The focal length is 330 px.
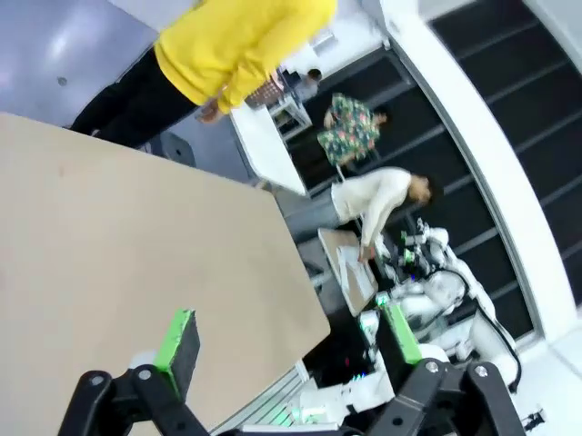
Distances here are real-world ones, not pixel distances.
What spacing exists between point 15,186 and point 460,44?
17.998 ft

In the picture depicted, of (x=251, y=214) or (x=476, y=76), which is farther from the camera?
(x=476, y=76)

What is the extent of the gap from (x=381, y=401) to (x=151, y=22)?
368.9cm

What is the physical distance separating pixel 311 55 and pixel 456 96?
219.4 cm

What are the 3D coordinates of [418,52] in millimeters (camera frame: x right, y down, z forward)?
(2004, -2679, 4408)

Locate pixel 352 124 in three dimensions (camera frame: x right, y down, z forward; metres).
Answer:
(0.603, -0.962, 3.084)

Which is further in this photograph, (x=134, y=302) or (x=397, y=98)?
(x=397, y=98)

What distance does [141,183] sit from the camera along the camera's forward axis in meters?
0.653

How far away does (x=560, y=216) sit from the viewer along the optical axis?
11.445ft

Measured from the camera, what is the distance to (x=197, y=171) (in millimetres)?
889

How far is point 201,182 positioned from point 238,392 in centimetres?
55.3

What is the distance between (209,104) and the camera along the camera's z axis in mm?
1083

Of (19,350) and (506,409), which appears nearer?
(506,409)

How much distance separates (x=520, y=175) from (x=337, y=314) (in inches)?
139.87

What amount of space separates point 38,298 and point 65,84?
75.05 inches

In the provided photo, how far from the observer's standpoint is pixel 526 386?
9.538 feet

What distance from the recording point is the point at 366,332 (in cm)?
204.3

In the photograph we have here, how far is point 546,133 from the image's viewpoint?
3.575m

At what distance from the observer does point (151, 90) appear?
1.047m

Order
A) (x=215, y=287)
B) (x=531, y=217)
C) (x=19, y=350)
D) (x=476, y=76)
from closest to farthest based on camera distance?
(x=19, y=350)
(x=215, y=287)
(x=531, y=217)
(x=476, y=76)

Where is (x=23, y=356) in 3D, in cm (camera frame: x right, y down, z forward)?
(-32.9, 16.4, 28.4)

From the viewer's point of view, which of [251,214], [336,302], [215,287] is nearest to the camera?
[215,287]

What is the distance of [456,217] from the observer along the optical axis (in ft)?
14.482
